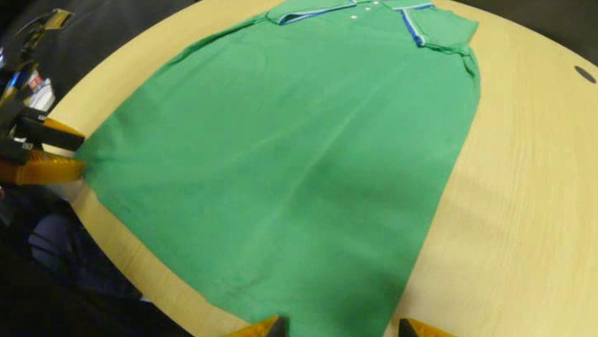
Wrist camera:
> Which one is farther, camera-wise: point (427, 113) or point (230, 109)?
point (230, 109)
> Can you see whether point (191, 212) or point (382, 104) is farther from the camera?
point (382, 104)
> How far is point (144, 66) from where the picture was taken?
381 mm
> How far from the camera would you say point (365, 307) is?
135 mm
